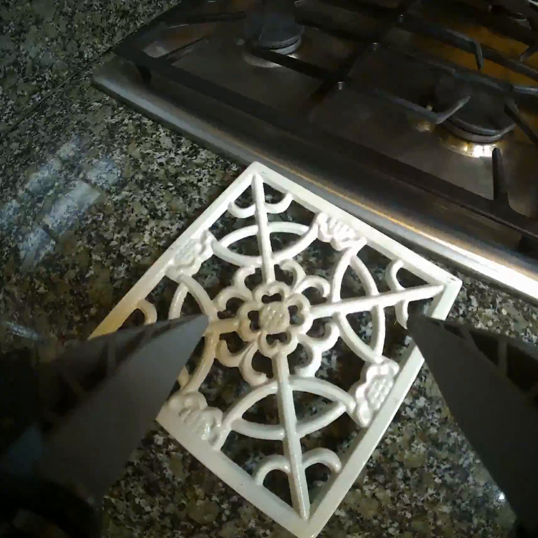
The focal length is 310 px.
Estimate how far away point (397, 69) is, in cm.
28.1
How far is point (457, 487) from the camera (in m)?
0.153
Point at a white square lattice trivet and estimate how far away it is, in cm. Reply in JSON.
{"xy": [201, 427], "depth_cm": 15.4}
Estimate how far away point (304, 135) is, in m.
0.231
